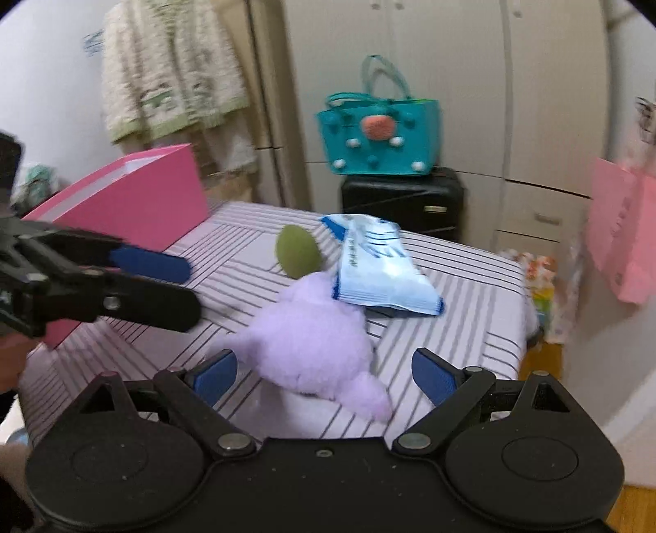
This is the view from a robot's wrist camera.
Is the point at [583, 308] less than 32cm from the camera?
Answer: no
